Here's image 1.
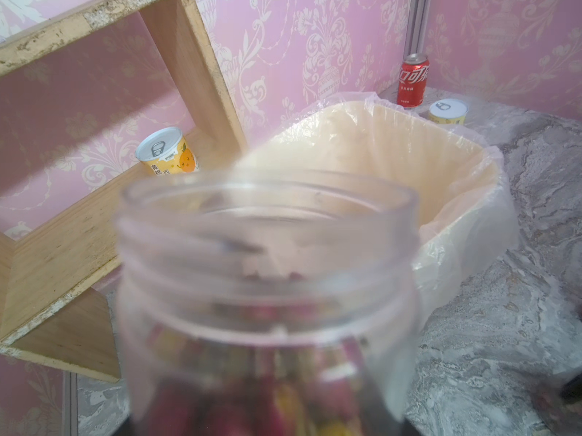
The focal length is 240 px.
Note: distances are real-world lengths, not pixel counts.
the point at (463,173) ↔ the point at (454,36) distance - 72 cm
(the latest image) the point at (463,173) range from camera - 23 cm
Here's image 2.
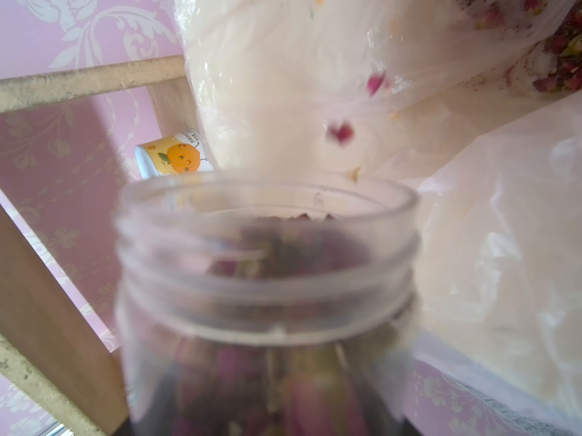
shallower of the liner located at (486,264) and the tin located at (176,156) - The liner
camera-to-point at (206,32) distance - 12 cm
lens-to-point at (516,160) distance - 8 cm
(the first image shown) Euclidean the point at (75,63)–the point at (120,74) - 6 cm
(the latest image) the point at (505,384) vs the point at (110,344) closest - The point at (505,384)
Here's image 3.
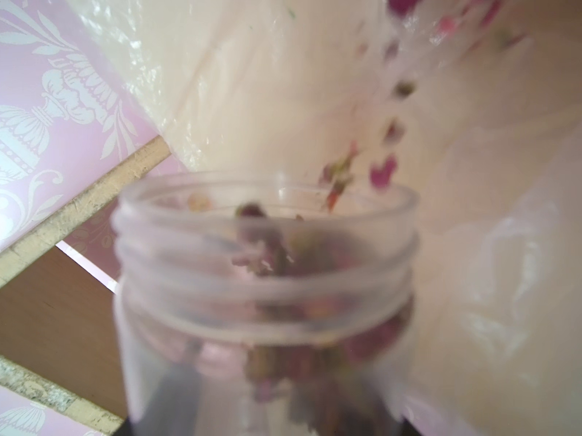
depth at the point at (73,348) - 19 cm
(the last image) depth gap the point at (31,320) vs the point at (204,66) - 6 cm
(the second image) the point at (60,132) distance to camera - 29 cm
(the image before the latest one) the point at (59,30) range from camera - 26 cm
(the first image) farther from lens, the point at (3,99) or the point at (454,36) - The point at (454,36)
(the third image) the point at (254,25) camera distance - 12 cm
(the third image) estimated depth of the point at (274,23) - 13 cm
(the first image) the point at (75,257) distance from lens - 32 cm
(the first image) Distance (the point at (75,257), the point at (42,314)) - 7 cm
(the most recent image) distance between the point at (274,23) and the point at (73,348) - 27 cm
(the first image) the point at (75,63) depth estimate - 35 cm
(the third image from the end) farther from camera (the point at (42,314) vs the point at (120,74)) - The point at (120,74)
